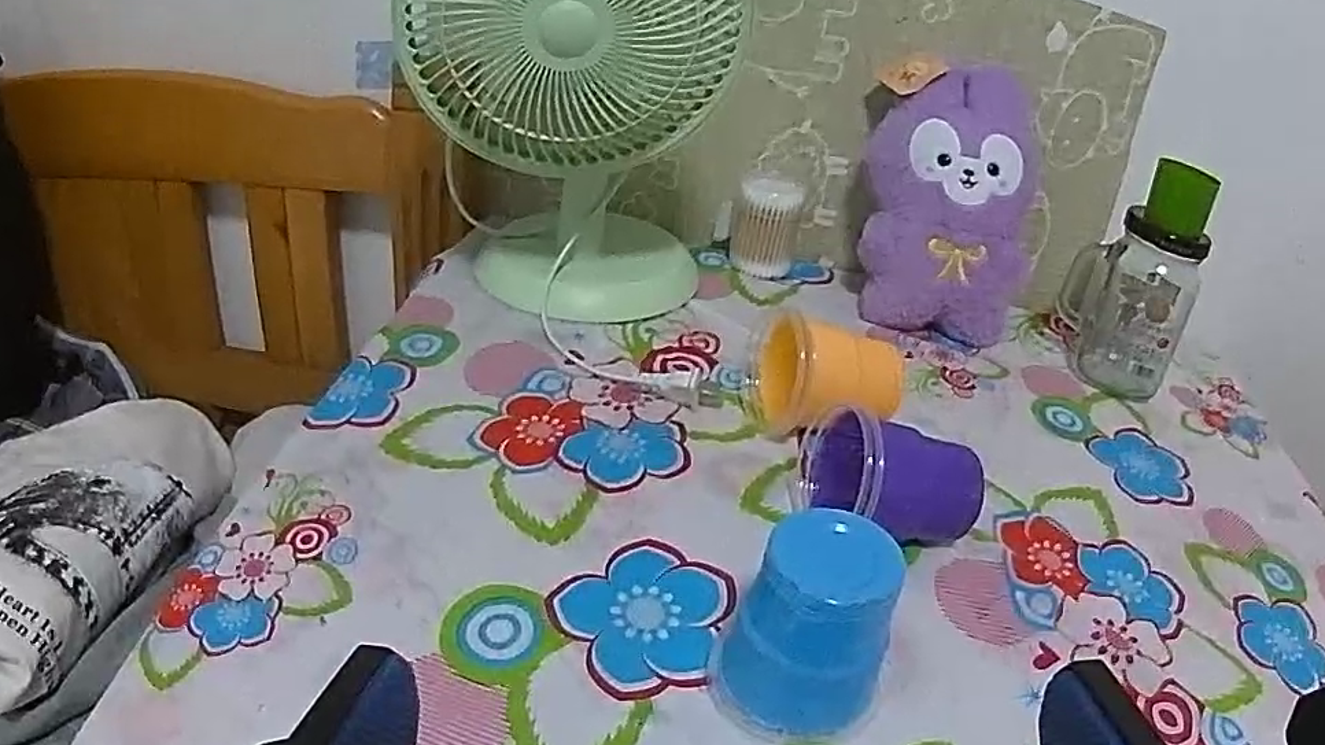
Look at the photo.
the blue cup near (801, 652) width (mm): 58
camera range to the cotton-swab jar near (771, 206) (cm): 65.8
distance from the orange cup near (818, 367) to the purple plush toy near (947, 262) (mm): 203
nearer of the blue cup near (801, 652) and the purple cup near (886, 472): blue cup
